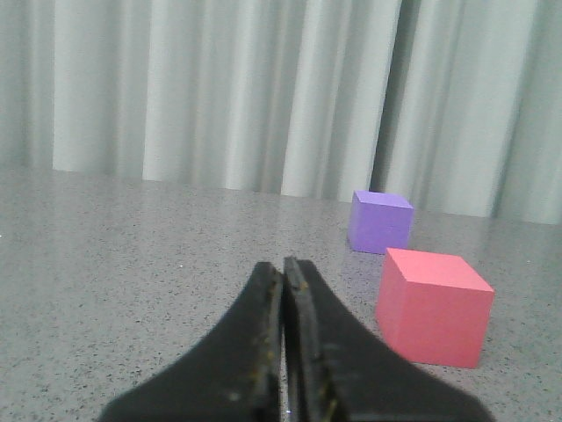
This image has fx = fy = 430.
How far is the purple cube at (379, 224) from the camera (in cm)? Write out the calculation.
Actual size ≈ 7.4 cm
Edges: (376, 252), (384, 193)
Size in the image = √((384 - 376)² + (252 - 193)²) = 60 px
Depth = focal length · actual size / size in the image = 430 · 7.4 / 60 = 53.0 cm
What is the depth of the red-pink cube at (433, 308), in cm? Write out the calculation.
Actual size ≈ 8.1 cm
Edges: (378, 299), (488, 317)
Size in the image = √((488 - 378)² + (317 - 299)²) = 111 px
Depth = focal length · actual size / size in the image = 430 · 8.1 / 111 = 31.4 cm
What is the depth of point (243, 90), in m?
0.679
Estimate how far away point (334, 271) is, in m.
0.441
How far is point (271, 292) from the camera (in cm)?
9.8
